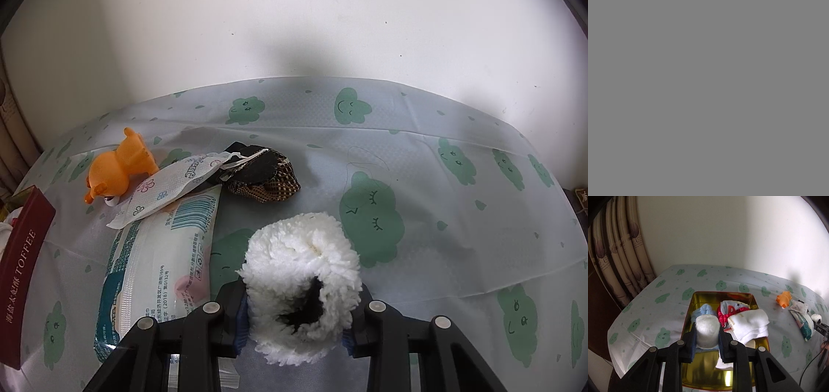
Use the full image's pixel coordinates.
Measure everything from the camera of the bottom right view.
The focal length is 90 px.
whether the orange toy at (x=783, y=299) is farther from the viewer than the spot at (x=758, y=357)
yes

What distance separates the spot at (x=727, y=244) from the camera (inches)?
15.1 in

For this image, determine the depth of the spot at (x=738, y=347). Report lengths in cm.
6.8 cm

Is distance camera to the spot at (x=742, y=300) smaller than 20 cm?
no

